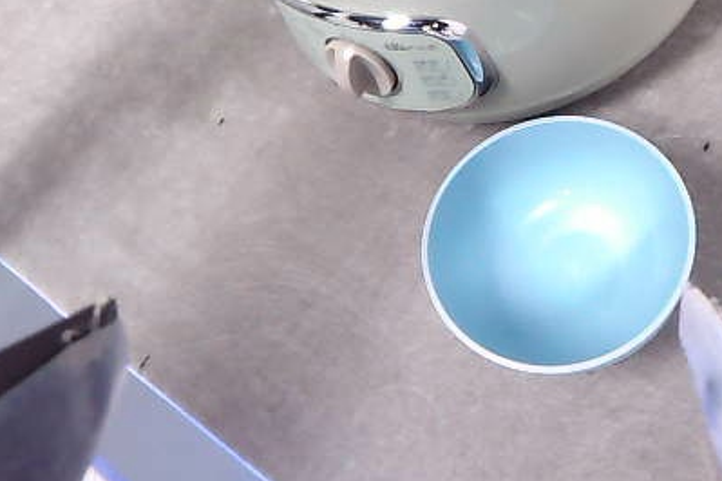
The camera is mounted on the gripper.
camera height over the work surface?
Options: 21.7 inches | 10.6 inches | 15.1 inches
15.1 inches
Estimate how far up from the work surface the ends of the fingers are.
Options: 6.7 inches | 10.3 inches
10.3 inches
